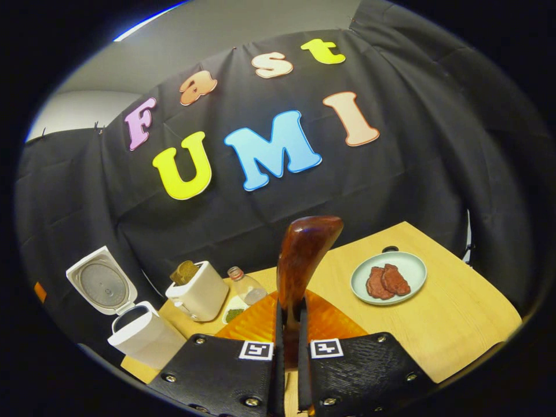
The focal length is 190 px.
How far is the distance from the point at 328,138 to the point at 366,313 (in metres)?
0.718

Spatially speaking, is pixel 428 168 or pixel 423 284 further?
pixel 428 168

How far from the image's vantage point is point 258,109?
2.393 ft

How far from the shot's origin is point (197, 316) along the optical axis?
18.60 inches

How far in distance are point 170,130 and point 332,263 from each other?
103.3 cm

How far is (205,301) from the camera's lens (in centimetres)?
51.0

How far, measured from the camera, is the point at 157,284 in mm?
939

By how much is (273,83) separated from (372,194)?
74.6 centimetres

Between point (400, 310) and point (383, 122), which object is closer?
point (400, 310)

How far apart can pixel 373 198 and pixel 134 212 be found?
1.273 metres

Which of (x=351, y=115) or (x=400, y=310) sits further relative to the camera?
(x=351, y=115)

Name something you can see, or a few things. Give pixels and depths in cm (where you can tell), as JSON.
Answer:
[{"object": "wooden table", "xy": [456, 324]}, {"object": "small bottle", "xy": [247, 286], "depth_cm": 37.1}, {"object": "chopstick holder", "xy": [201, 295], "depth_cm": 50.8}, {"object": "brown wooden spoon", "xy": [304, 249], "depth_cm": 8.7}, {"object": "rice cooker", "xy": [146, 339]}]

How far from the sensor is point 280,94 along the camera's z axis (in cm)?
70.5

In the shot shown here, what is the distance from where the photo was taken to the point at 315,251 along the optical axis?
88 millimetres

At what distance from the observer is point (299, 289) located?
0.325 feet

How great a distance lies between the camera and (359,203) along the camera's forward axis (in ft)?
2.440

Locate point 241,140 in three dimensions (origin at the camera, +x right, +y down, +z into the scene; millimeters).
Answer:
(-164, -338, 762)

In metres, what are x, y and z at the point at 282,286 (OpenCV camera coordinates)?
(0.002, 0.052, 0.101)
